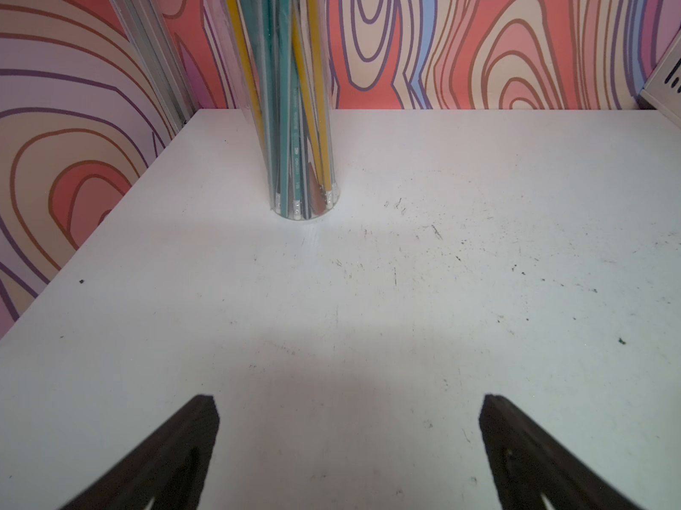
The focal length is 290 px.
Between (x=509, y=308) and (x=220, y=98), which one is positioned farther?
(x=220, y=98)

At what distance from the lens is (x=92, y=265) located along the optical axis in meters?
0.24

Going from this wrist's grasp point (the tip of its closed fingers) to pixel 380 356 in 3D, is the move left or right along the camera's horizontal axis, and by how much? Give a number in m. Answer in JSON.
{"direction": "right", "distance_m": 0.023}

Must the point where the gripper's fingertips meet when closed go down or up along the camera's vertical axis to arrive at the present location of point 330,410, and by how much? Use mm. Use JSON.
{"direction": "down", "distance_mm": 33}

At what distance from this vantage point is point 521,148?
0.30m

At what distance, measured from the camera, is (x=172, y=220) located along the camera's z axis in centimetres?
26.9

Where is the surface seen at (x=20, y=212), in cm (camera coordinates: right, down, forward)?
(-28.0, -3.5, 25.5)

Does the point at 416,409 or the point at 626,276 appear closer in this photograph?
the point at 416,409

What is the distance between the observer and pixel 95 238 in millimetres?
260

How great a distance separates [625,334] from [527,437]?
6.60 inches

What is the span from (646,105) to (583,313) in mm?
356

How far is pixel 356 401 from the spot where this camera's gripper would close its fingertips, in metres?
0.07

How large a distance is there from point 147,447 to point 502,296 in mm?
206

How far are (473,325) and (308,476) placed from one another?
0.13 m

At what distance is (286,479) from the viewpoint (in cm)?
14.5

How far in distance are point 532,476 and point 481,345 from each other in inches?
4.53

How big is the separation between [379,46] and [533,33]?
0.597 ft

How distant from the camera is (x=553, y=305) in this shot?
0.629 feet

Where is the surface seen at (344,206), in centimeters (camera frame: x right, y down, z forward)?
(0.4, -4.2, 26.6)

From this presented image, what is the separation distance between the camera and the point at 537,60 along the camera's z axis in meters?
0.35

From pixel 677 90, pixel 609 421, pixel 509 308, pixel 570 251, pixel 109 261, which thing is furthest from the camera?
pixel 677 90

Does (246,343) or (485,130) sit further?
(485,130)

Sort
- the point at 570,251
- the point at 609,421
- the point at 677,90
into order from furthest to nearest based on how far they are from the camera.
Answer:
the point at 677,90 > the point at 570,251 > the point at 609,421

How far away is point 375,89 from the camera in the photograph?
0.39 metres

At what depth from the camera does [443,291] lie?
20.4 cm

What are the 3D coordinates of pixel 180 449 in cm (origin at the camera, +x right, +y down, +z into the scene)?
(-4.5, 5.1, 8.2)

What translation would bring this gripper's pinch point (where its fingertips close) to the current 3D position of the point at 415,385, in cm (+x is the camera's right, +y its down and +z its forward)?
(4.2, 2.2, 7.2)
